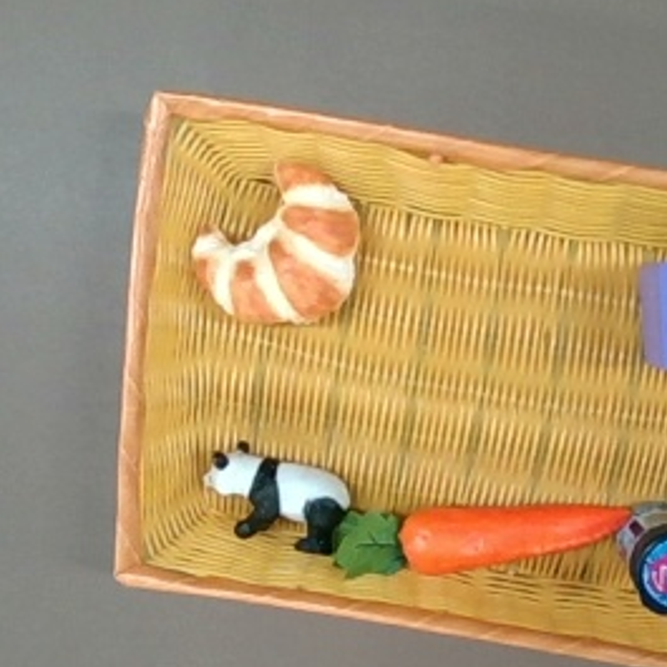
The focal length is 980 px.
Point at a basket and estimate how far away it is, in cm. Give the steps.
Pixel: (479, 376)
Edges: (425, 627), (503, 147)
Size in the image = sqrt((503 - 425)^2 + (627 - 147)^2) = 486 px
True size ≈ 27.9 cm
Depth = focal length * true size / size in the image = 980 * 27.9 / 486 = 56.3 cm
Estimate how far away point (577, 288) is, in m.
0.609
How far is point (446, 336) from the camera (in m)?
0.614
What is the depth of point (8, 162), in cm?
60.8
